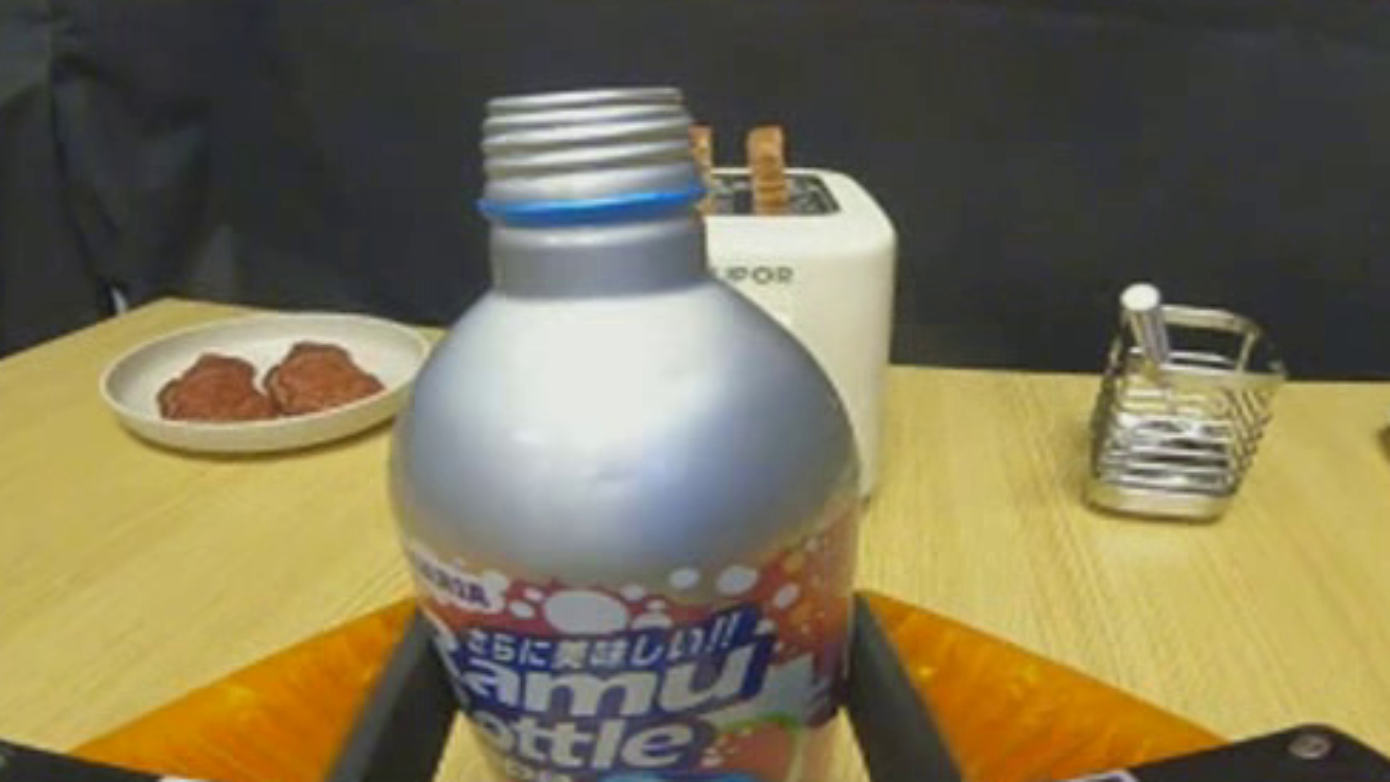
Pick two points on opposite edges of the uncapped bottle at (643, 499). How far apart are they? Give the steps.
True span ≈ 6.2 cm
Edge pixels: (392, 471), (861, 524)
Apparent span = sqrt((861 - 392)^2 + (524 - 471)^2) = 472 px
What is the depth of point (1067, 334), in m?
0.652
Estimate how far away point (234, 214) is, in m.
0.859
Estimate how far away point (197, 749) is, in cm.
9.5
